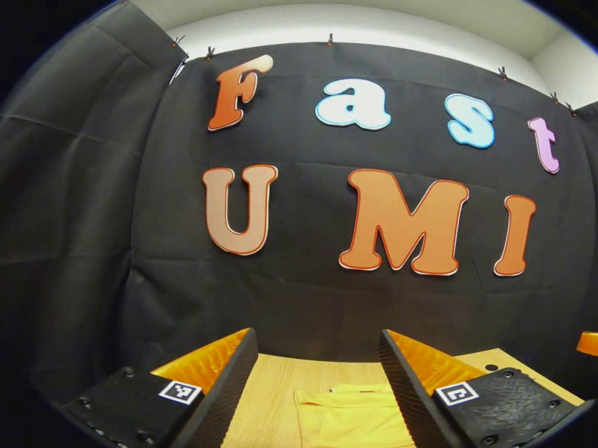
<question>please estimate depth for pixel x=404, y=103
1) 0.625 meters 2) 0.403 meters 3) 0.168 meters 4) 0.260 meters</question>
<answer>1) 0.625 meters</answer>
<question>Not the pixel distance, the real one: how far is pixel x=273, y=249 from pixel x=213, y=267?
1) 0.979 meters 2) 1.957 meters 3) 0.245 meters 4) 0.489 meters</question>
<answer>3) 0.245 meters</answer>
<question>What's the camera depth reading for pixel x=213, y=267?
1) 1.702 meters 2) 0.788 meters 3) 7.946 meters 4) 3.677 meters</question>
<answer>2) 0.788 meters</answer>
